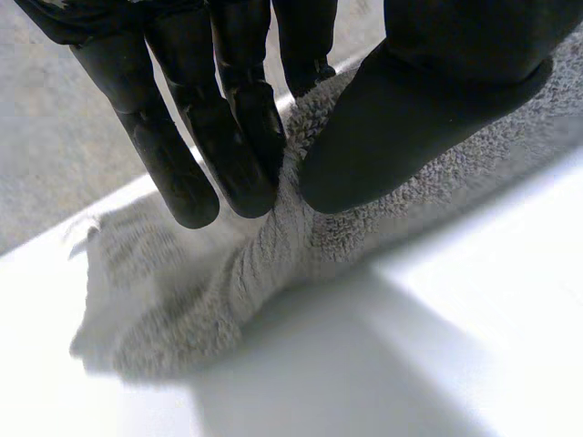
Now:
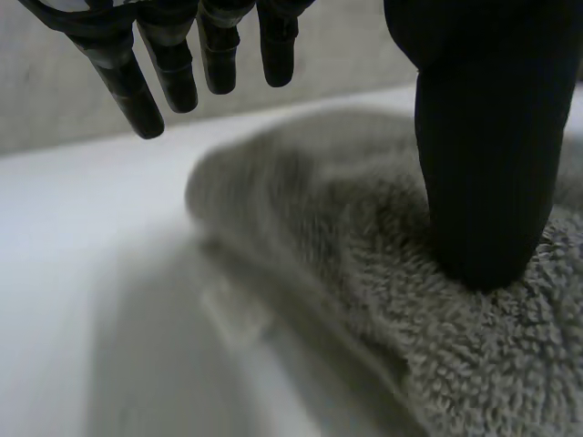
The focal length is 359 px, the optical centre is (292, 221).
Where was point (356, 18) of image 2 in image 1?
out of view
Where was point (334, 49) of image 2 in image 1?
out of view
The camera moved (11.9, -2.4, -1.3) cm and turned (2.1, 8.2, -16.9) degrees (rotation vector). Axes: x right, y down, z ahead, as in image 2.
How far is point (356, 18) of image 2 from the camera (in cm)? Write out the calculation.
Same point in image 1: out of view, so can't triangulate
Estimated depth ≈ 66.6 cm
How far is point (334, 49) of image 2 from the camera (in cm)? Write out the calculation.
Same point in image 1: out of view, so can't triangulate
Estimated depth ≈ 67.1 cm
